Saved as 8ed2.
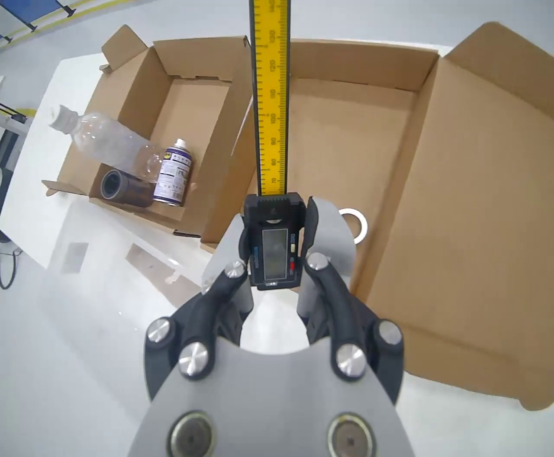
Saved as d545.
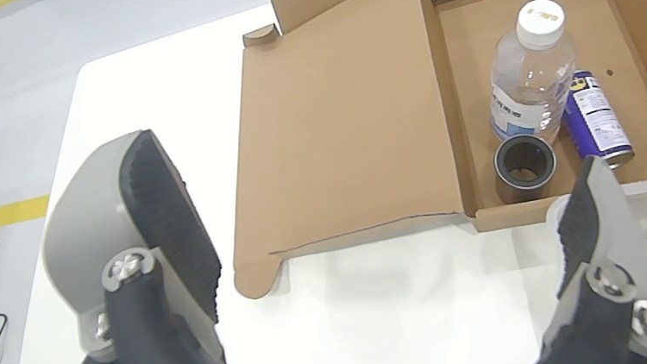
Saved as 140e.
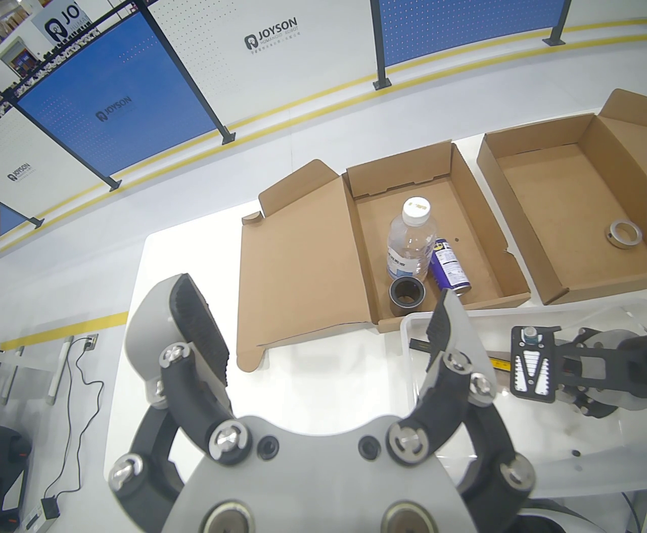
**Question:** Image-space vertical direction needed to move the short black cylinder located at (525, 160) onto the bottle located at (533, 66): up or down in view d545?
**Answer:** up

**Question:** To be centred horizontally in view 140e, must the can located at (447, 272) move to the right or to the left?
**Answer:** left

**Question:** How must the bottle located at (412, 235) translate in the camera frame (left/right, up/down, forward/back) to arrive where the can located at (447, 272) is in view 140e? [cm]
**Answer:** 8.5 to the right; 4.4 down; 7.5 forward

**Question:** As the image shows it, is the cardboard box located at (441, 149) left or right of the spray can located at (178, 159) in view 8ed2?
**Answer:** right

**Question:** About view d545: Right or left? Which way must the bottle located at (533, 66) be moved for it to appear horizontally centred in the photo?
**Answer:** left

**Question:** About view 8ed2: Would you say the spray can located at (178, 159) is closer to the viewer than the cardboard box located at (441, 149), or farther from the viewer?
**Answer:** farther

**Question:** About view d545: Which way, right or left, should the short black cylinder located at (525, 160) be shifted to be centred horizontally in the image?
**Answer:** left

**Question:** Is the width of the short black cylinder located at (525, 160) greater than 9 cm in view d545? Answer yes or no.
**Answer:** no

